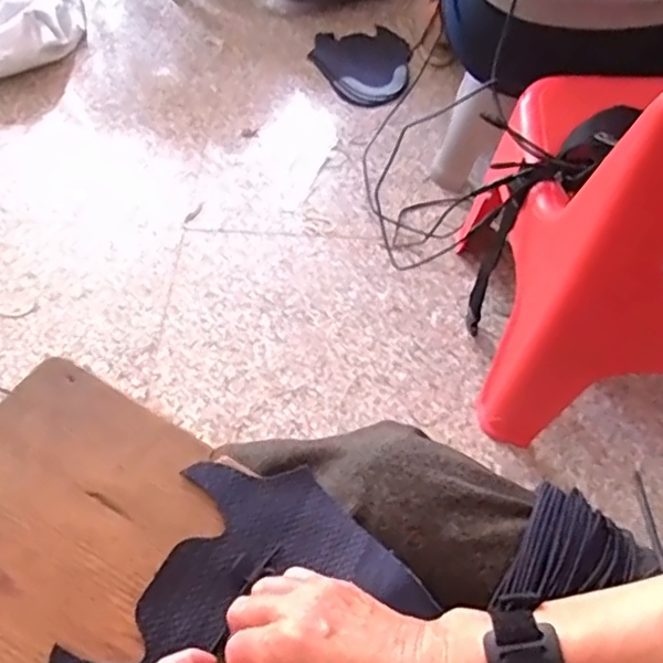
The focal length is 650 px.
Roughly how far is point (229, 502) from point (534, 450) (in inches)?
23.85

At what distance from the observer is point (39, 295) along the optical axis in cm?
105.4

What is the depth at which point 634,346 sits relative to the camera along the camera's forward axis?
737 millimetres

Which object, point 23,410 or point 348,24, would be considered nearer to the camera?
point 23,410

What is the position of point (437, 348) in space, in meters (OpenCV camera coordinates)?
(0.166, 0.027, 1.026)

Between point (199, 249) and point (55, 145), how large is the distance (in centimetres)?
39.7

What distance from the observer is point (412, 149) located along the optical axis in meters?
1.286

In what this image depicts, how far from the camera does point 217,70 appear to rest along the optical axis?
141.5 cm

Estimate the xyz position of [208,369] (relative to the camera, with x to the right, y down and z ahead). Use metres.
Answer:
(-0.187, 0.058, 0.990)

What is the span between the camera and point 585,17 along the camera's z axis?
35.24 inches

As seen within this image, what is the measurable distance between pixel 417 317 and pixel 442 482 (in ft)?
2.077

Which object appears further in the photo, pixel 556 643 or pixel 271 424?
pixel 271 424

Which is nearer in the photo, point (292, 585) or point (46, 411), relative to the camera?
point (292, 585)

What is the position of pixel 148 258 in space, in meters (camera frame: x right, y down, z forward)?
(-0.311, -0.125, 1.106)

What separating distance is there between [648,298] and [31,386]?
0.605m

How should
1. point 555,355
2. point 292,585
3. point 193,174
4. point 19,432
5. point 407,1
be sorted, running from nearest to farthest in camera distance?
point 292,585 → point 19,432 → point 555,355 → point 193,174 → point 407,1

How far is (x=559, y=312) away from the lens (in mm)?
757

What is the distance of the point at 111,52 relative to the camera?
4.745 ft

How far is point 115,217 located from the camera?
1152mm

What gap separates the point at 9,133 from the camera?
4.158ft

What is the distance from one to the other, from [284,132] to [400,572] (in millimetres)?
1053

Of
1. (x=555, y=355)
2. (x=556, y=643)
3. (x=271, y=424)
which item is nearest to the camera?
(x=556, y=643)

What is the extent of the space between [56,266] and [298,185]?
45.1 centimetres
